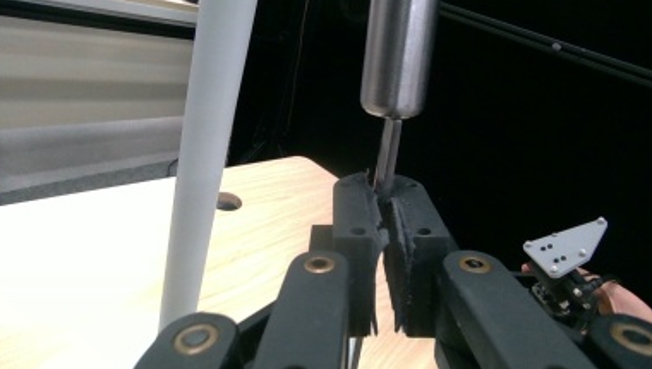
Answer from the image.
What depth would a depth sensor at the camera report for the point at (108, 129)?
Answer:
168.6 centimetres
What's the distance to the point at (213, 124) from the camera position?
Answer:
15.1 centimetres
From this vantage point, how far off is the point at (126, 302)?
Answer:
36.7 centimetres
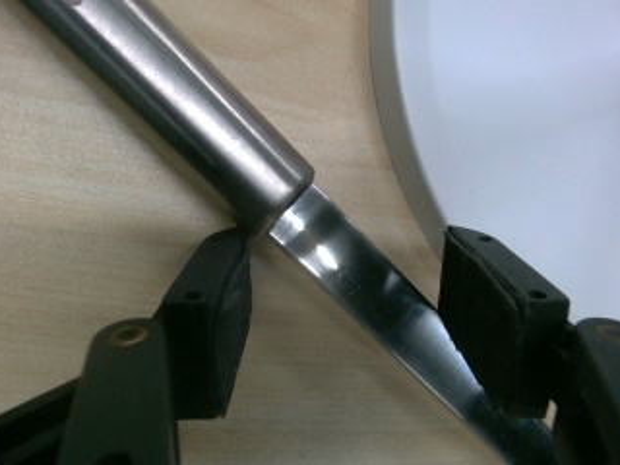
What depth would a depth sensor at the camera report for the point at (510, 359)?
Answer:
7.3 centimetres
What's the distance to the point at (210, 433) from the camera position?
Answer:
10.8 centimetres
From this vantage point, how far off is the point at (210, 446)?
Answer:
10.8 centimetres
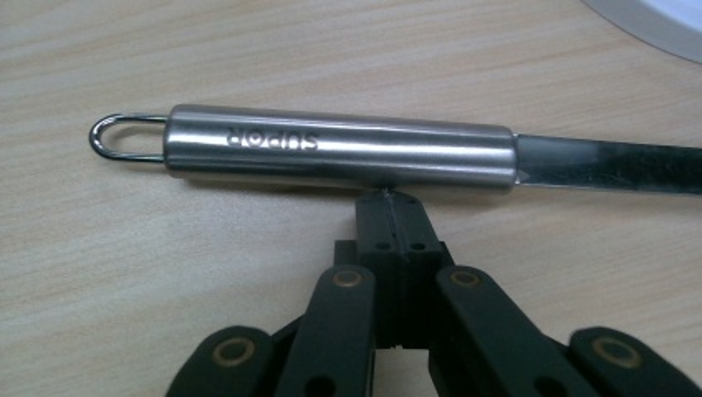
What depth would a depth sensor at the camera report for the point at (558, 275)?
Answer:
12.1 centimetres
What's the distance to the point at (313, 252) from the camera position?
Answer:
11.3 centimetres
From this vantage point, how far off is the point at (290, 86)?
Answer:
12.1 centimetres
